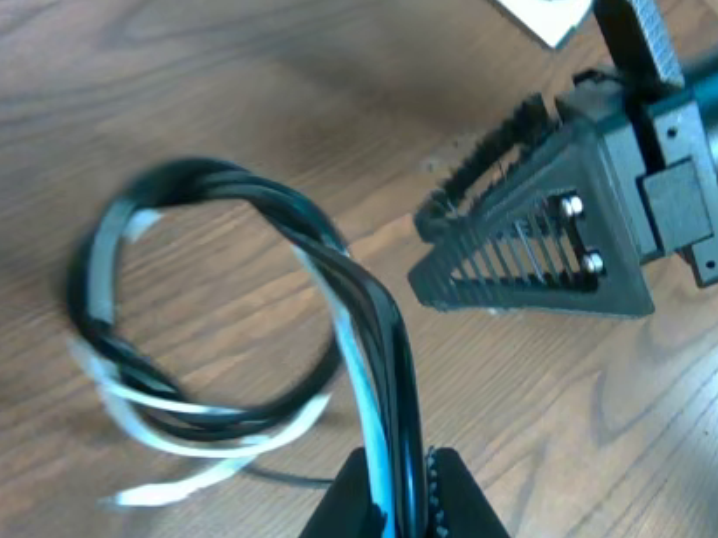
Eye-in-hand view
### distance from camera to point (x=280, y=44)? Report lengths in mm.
roughly 472 millimetres

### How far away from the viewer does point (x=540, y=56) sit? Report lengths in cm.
roughly 56.9 centimetres

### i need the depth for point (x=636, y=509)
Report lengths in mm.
roughly 414 millimetres

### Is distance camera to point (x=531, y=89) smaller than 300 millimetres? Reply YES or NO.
NO

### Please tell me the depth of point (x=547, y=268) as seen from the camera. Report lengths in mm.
roughly 185 millimetres

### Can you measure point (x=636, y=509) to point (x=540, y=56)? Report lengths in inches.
roughly 17.0 inches

